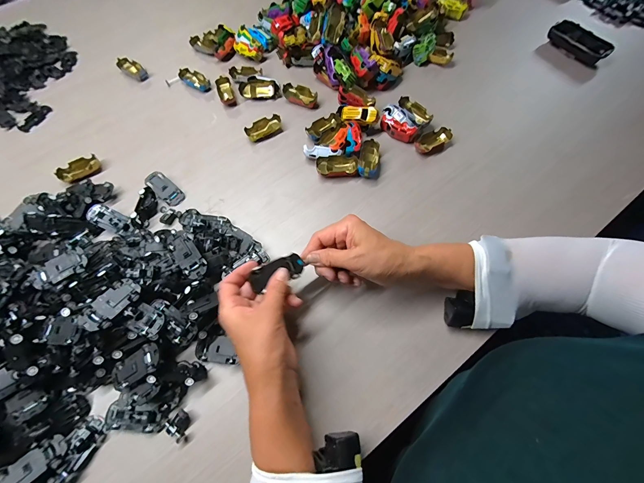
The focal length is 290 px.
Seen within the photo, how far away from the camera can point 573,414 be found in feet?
0.61

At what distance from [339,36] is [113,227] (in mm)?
509

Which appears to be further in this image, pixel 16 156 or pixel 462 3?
pixel 462 3

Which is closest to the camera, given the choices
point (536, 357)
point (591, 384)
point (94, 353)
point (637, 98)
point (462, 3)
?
point (591, 384)

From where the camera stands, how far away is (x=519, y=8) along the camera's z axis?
23.62 inches

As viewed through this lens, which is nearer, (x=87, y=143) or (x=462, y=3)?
(x=87, y=143)

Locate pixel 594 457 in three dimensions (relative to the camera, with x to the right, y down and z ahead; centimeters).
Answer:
(15.2, 12.0, 16.3)

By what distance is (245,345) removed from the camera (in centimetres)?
27.9

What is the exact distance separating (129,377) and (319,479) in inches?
8.75

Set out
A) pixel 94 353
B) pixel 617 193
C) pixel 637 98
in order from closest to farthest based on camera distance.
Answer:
1. pixel 94 353
2. pixel 617 193
3. pixel 637 98

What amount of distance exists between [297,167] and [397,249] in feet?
0.78

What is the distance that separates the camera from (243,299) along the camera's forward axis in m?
0.33

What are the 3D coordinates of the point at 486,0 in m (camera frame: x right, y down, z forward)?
(0.356, -0.521, 0.630)

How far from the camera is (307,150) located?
465mm

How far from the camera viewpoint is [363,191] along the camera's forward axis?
458 millimetres

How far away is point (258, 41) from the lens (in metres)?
0.58

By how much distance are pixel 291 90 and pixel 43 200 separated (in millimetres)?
426

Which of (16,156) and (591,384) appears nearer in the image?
(591,384)

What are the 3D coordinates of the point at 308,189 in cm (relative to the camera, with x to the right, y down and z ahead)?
(-2.1, -8.2, 45.8)

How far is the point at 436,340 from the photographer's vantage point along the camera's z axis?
35.3cm

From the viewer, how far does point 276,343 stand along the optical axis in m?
0.28

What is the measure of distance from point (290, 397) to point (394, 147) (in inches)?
15.64

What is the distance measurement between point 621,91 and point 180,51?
83.3 centimetres
